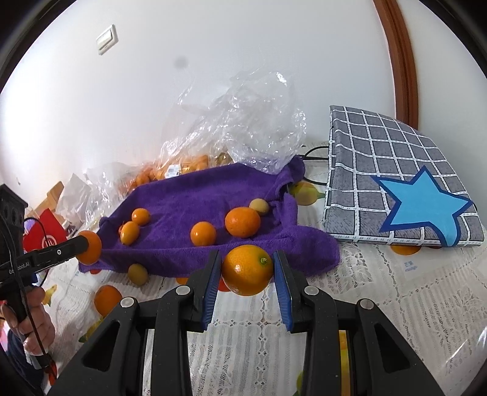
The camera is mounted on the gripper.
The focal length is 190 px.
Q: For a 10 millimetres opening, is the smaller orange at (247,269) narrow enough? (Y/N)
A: N
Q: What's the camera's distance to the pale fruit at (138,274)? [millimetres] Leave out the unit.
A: 189
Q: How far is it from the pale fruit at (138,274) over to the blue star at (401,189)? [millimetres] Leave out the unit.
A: 354
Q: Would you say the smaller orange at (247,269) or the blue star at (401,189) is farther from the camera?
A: blue star
